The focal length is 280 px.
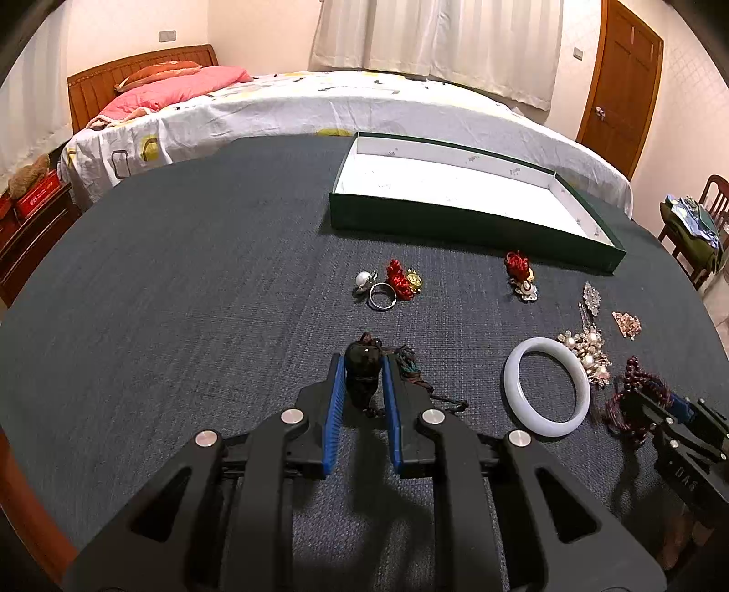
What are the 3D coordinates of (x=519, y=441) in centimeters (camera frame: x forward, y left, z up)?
(6.1, -4.3, -4.1)

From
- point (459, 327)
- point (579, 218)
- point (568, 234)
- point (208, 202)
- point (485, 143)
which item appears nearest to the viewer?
point (459, 327)

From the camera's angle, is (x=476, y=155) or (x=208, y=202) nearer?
(x=208, y=202)

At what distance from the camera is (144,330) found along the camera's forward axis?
15.3 centimetres

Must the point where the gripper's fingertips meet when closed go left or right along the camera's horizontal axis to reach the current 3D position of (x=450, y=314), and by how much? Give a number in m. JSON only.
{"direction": "right", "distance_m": 0.058}

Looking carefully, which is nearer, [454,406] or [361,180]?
[454,406]

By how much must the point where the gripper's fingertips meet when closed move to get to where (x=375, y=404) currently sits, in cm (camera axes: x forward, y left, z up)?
(0.0, -0.6, -1.9)

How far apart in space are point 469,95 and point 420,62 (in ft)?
2.155

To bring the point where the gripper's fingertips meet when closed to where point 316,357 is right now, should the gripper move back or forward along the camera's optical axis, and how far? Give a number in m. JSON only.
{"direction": "forward", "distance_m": 0.024}

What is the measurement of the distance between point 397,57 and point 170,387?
1.999 m

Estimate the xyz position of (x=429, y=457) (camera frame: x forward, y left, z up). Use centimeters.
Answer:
(6.4, -1.7, -4.3)

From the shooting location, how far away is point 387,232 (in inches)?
9.27

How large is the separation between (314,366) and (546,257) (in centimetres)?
23.5

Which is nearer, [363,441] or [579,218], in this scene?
[363,441]

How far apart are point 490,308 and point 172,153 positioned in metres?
0.821

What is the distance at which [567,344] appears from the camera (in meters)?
0.160

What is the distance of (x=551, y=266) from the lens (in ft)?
0.749

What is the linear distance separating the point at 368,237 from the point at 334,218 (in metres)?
0.033

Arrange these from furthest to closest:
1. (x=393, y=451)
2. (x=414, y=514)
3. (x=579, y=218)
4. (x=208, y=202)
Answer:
(x=579, y=218) → (x=208, y=202) → (x=414, y=514) → (x=393, y=451)

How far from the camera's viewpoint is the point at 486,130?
1.616 ft

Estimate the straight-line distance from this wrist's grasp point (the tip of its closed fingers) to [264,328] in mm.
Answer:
72

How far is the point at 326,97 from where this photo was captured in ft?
1.648

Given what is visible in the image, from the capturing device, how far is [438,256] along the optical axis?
0.222 metres

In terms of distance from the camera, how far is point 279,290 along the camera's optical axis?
7.36 inches

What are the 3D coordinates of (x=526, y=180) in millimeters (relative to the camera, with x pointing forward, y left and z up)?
(367, -260, 182)

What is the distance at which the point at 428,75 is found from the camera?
1402 mm

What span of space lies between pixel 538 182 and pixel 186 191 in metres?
0.520
